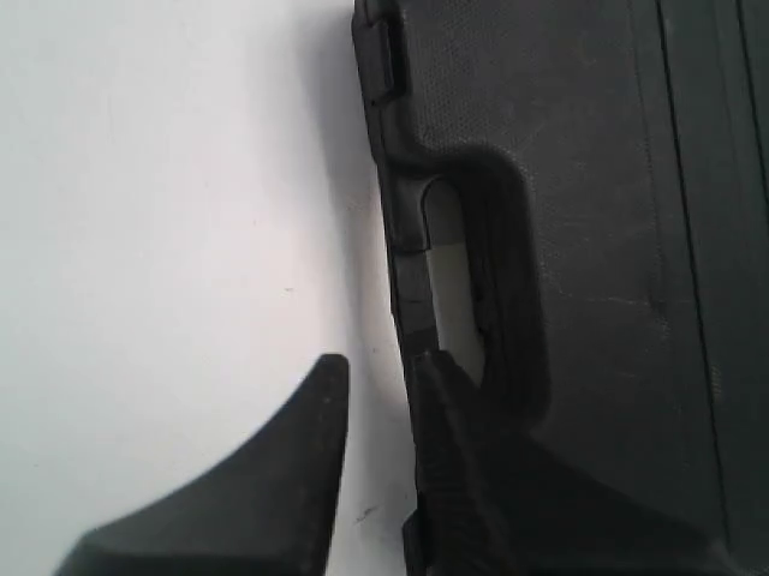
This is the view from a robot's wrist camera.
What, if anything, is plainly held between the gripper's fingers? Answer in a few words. Nothing is clearly held
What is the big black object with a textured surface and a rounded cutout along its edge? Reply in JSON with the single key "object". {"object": "what looks like a hard plastic carrying case"}
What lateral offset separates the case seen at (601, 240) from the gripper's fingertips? Roughly 82 millimeters right for the case seen at (601, 240).
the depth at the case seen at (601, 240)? It's 228 millimeters away.
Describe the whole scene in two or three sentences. A black, textured plastic object that looks like a hard carrying case lies on a plain white surface, filling the right side of the view. It has a rounded cutout like a handle opening along its left edge. Two dark, blurry gripper fingers reach in from the bottom of the view.
